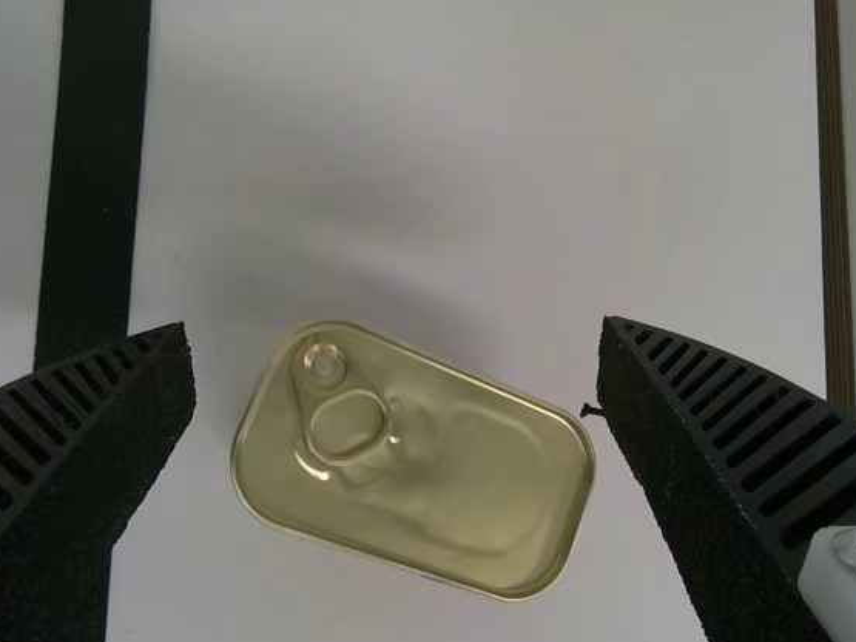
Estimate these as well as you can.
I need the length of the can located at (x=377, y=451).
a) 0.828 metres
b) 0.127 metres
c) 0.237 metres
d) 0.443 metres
b
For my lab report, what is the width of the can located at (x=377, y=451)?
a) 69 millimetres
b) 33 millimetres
a
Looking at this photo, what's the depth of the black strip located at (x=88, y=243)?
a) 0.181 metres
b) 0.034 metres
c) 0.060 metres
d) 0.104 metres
a
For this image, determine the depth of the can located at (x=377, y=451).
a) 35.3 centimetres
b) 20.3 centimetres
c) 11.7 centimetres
b
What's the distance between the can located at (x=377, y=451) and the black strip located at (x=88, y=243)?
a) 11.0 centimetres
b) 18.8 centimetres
a
